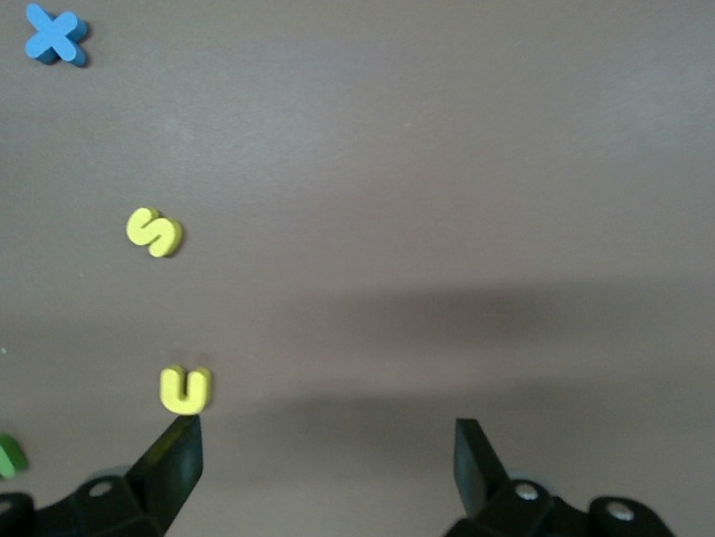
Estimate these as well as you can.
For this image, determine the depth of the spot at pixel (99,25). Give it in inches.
Around 8.4 in.

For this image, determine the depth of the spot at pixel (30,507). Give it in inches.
Around 4.2 in.

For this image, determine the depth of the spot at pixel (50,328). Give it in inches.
Around 9.1 in.

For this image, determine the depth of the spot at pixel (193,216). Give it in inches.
Around 8.8 in.

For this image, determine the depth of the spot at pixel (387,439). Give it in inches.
Around 9.3 in.

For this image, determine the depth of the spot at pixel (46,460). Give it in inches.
Around 9.5 in.

